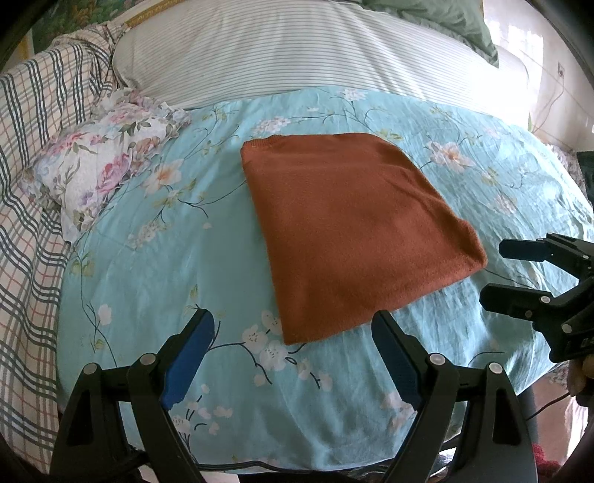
how much deeper in the frame is the surface at (219,171) than the surface at (450,265)
Report lengths in millimetres. A rough figure will do. Reply in plain English.
Around 156 millimetres, I think.
distance camera the surface at (463,162)
Report lengths in millimetres. A rough figure will do. Reply in plain English.
Somewhere near 336 millimetres.
What depth does the camera see the surface at (469,226) at in millimetres? A rough figure will do. Reply in plain English.
It's 211 millimetres away.
Give the depth of the surface at (188,111) relative to the camera. Report lengths in millimetres. A rough figure will do. Reply in plain English.
About 493 millimetres from the camera.
How far is the surface at (162,103) away from the surface at (188,111) in millimetres? A rough figure will do. Reply in plain English.
Close to 93 millimetres.
